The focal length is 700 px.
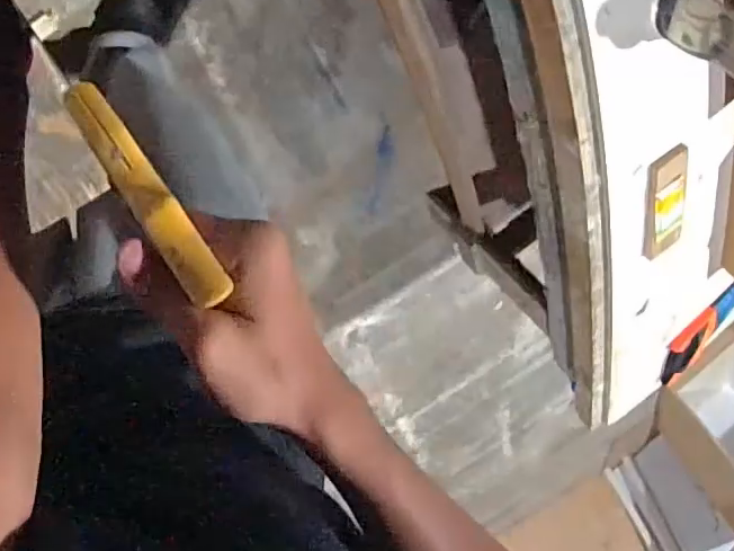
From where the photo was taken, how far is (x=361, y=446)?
0.330 meters

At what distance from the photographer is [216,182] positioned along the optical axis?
681 millimetres

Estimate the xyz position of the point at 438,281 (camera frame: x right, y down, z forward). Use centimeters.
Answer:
(19.0, 1.7, 182.1)

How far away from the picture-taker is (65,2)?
1040 millimetres

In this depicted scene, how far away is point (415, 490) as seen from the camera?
34.2 cm

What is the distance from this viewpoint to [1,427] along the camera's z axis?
263 mm

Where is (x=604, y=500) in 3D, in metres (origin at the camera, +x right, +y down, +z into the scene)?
(1.106, 0.958, 2.834)

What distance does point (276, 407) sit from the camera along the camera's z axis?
306mm

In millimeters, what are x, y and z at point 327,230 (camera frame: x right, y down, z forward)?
(-92, -102, 1586)

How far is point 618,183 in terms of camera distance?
0.873 m

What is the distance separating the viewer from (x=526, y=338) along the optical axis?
216.2cm

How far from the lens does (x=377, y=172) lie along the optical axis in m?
1.551
